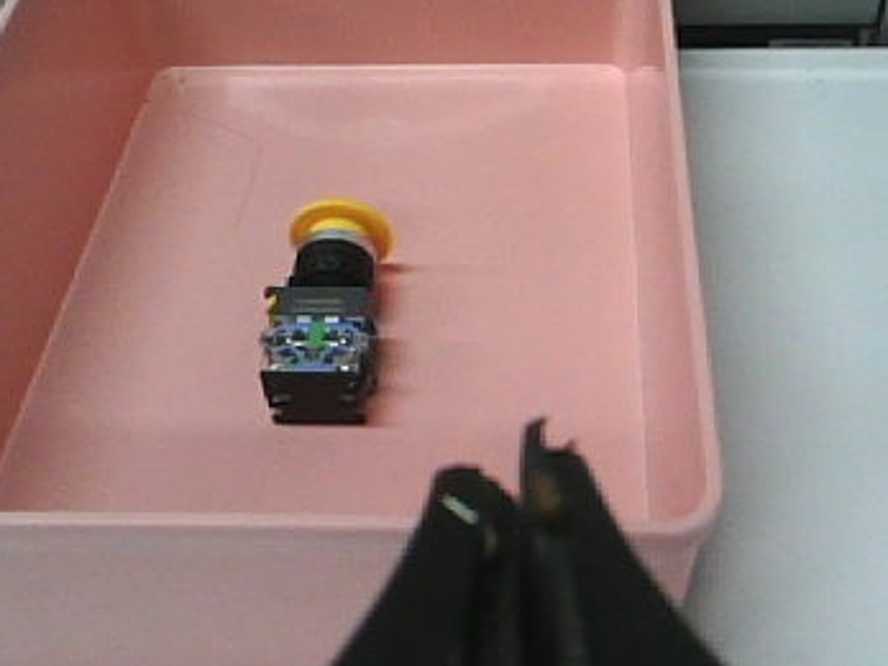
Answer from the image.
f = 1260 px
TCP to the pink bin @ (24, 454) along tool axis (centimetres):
28
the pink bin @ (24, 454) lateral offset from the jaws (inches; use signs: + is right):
-6
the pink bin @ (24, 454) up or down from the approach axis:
down
